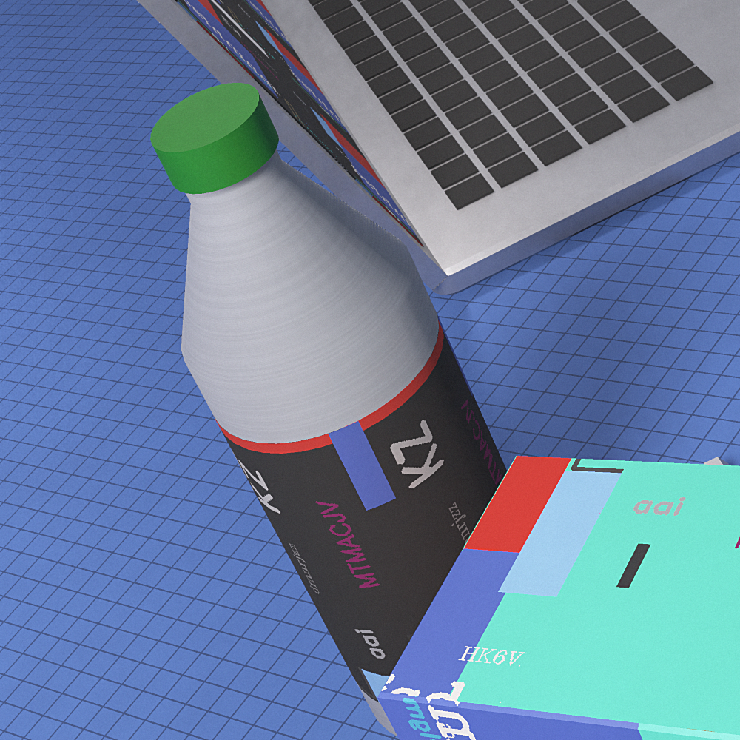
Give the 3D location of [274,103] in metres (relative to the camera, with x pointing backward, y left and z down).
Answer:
(-0.765, 0.033, -0.093)

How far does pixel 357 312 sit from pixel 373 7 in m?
0.473

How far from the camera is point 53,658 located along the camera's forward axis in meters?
0.744

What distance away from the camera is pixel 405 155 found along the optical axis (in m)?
0.897

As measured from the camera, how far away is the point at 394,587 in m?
0.606

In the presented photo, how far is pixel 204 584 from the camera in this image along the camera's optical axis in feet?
2.445

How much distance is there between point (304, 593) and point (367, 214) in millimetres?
151

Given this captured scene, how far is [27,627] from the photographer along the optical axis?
76.3 centimetres

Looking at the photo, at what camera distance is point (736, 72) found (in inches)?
33.52

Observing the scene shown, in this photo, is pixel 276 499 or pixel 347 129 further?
pixel 347 129

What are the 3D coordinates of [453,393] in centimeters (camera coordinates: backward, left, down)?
(-59.4, -2.2, 0.6)

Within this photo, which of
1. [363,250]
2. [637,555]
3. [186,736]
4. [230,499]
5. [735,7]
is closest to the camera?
[637,555]

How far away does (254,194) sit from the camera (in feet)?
1.826

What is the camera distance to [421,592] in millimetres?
607

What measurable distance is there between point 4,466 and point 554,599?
47.2 centimetres

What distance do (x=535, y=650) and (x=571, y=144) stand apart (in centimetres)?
47.5

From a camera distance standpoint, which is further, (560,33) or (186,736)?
(560,33)
